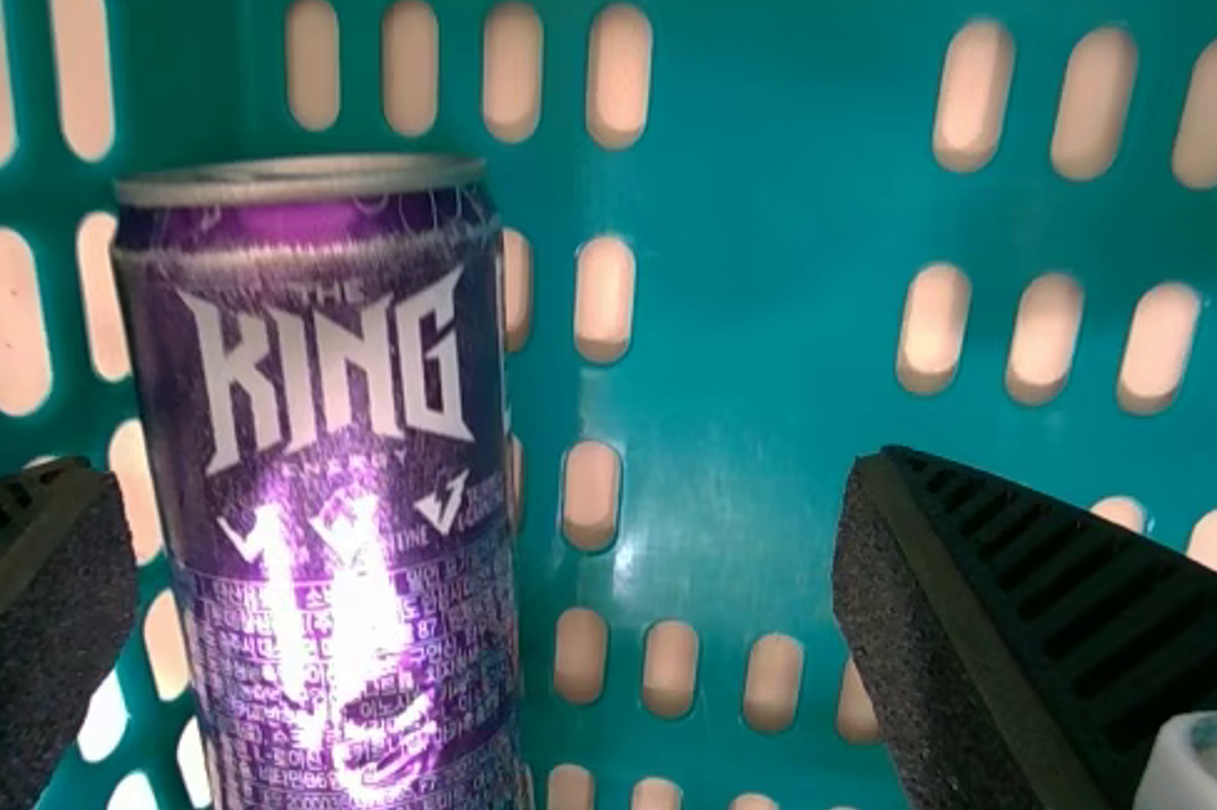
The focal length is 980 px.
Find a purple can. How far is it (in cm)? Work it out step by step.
Location: (355, 589)
Edges: (175, 596), (511, 577)
Apparent size = sqrt((511 - 175)^2 + (596 - 577)^2) = 337 px
Real size ≈ 4.9 cm
Distance = focal length * real size / apparent size = 980 * 4.9 / 337 = 14.2 cm
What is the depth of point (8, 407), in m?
0.132
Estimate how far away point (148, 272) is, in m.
0.121
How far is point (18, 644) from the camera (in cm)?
9.0
